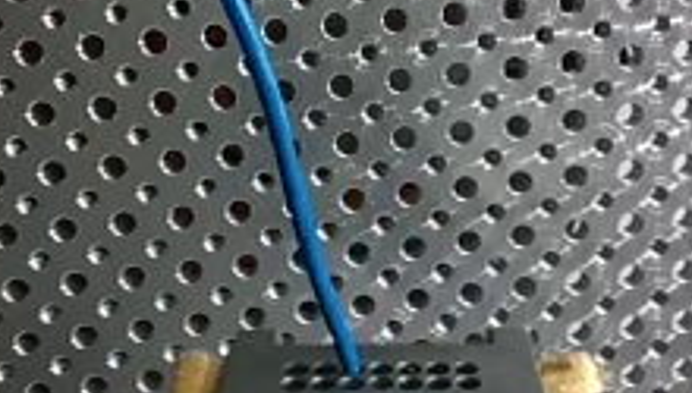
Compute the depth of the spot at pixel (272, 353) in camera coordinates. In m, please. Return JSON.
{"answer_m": 0.108}
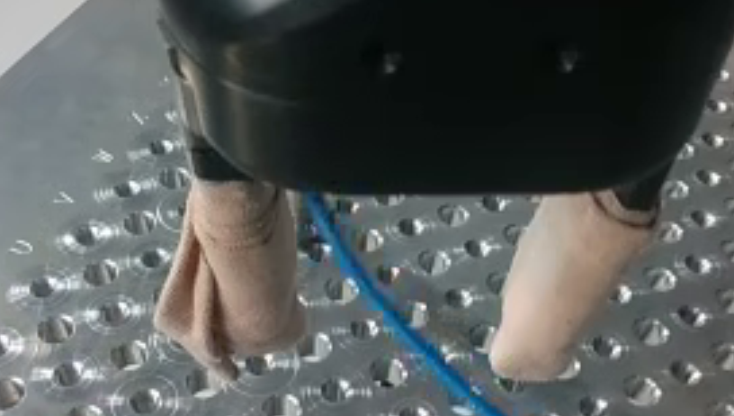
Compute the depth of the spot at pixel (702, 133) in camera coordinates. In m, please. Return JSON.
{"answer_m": 0.281}
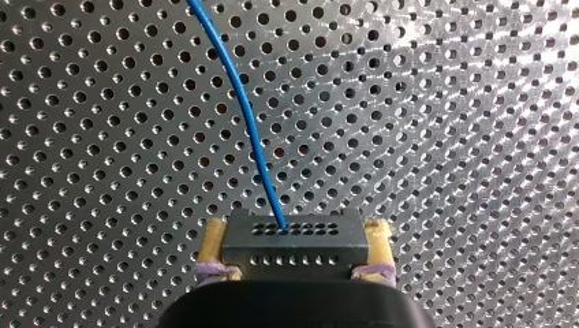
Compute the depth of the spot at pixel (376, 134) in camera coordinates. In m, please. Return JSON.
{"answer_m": 0.318}
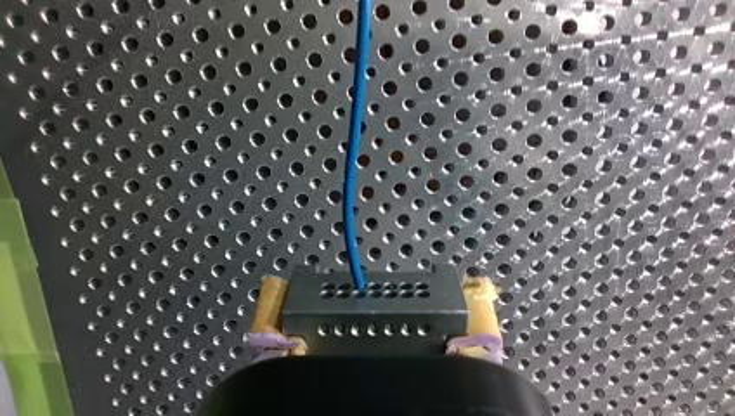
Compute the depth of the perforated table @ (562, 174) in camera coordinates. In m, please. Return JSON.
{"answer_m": 0.300}
